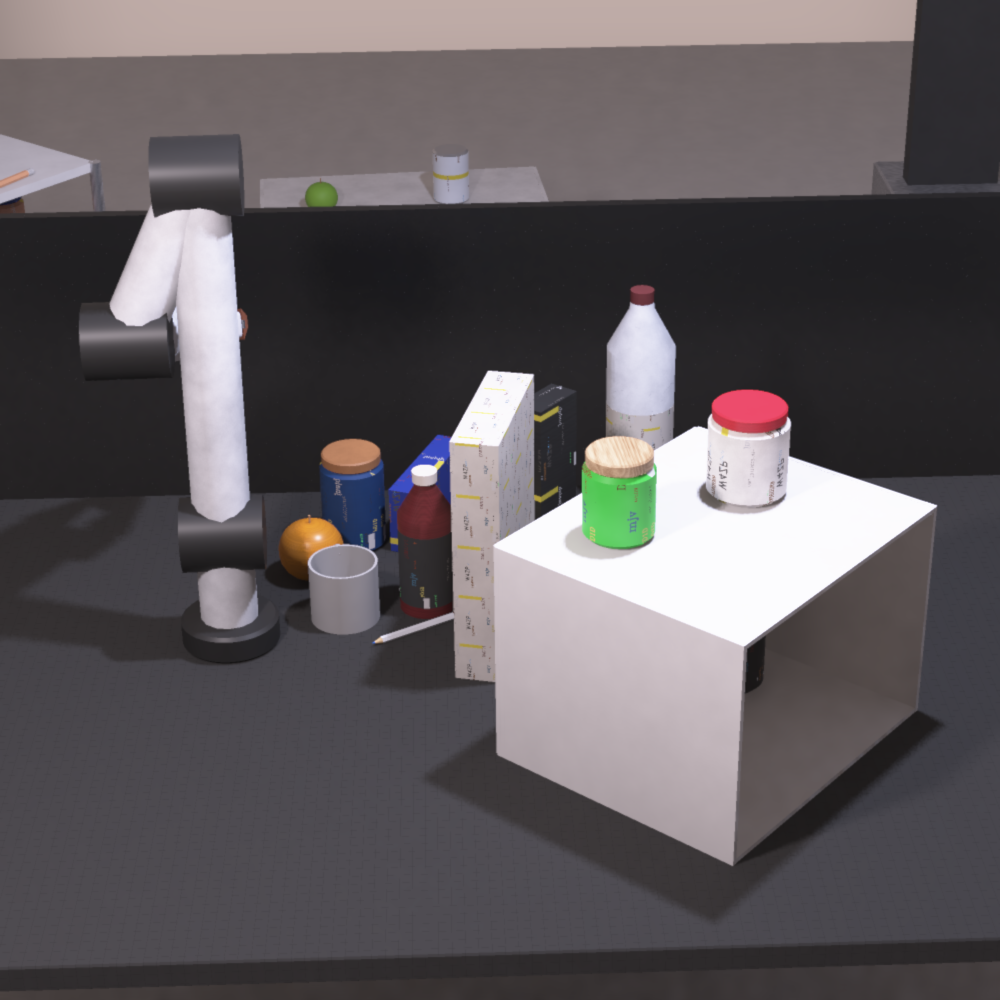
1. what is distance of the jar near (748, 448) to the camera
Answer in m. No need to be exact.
2.2 meters
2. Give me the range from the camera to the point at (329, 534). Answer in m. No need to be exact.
2.6 meters
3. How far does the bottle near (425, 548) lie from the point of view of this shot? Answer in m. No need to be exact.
2.5 meters
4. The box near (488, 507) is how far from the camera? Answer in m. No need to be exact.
2.3 meters
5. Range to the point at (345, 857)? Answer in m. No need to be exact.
2.2 meters
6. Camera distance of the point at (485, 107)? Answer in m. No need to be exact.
6.4 meters
